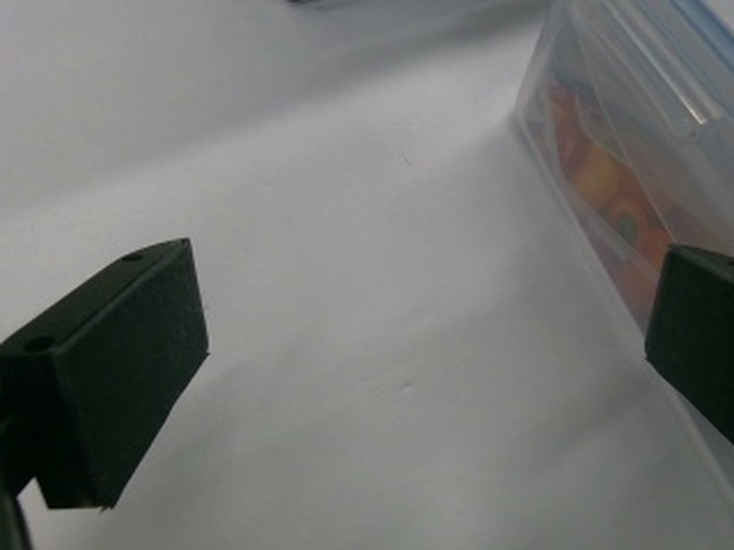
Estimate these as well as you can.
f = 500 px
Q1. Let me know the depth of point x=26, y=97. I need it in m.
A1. 0.155

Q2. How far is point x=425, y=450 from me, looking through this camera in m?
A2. 0.114

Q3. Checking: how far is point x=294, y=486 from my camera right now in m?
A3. 0.109

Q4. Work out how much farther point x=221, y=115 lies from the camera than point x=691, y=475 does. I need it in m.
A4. 0.042

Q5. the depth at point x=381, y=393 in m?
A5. 0.120

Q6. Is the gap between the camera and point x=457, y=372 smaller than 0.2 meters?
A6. Yes

